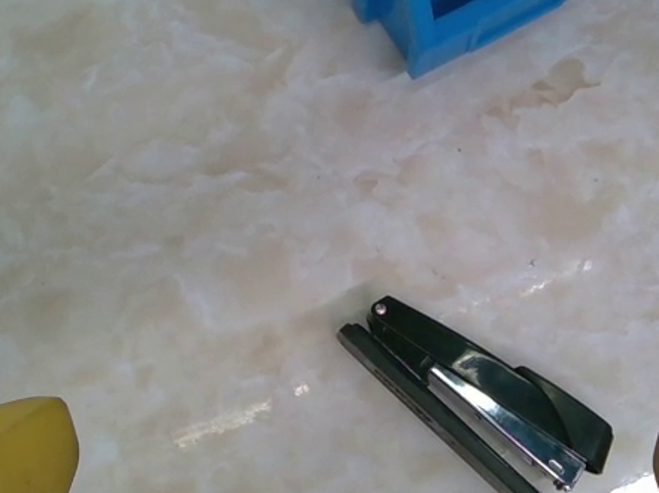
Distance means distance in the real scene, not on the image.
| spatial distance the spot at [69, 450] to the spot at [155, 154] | 0.30 m |
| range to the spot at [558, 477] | 0.30 m |
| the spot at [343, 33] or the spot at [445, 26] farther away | the spot at [343, 33] |
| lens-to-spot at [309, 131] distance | 0.37 m |
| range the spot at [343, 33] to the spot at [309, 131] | 0.07 m |
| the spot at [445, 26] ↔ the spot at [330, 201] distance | 0.12 m |
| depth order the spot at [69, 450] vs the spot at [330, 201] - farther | the spot at [330, 201] |
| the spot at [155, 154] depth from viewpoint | 0.37 m |
